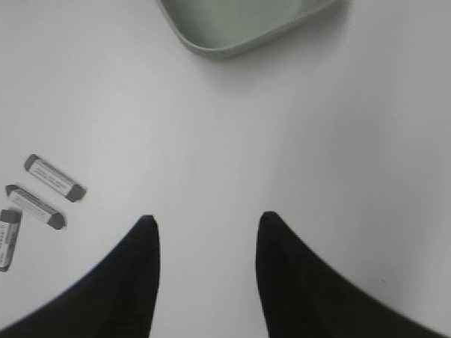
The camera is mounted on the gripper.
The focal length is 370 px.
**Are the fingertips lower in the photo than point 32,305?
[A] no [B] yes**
A

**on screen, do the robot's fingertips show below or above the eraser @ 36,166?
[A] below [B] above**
A

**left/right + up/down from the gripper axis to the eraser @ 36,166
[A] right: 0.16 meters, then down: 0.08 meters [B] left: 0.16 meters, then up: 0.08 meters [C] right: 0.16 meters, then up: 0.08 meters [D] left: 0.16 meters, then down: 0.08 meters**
D

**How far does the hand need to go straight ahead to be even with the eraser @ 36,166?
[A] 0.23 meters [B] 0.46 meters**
A

